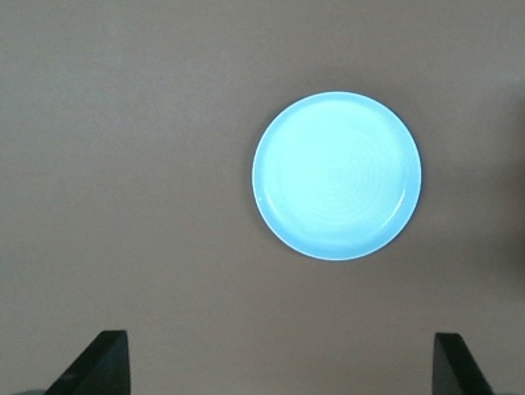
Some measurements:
width (the blue plate at column 337, row 167): 19 centimetres
the blue plate at column 337, row 167 depth estimate: 58 centimetres
